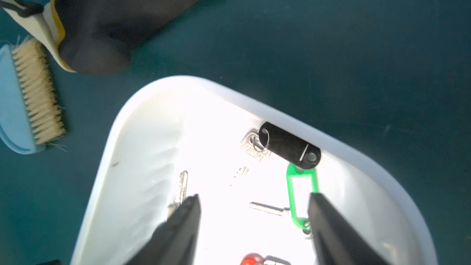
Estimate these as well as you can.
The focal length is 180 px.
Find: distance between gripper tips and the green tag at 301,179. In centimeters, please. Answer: I estimate 5.2 cm.
